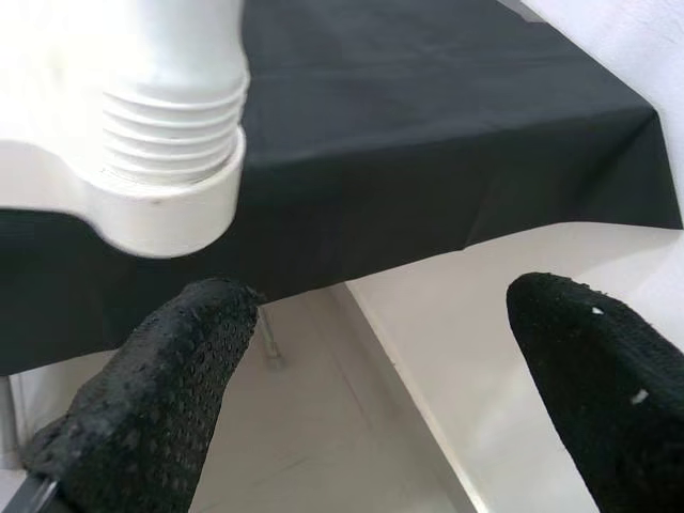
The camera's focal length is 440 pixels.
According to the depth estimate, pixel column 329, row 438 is 0.807 meters from the camera.
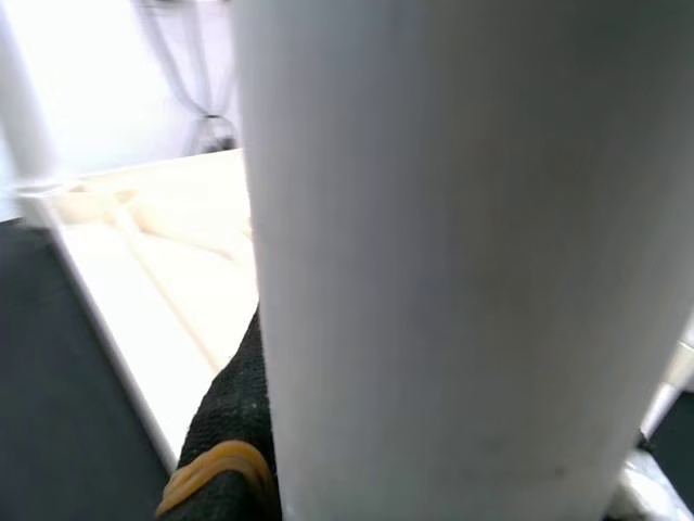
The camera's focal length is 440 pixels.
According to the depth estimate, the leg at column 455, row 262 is 0.045 meters from the camera.
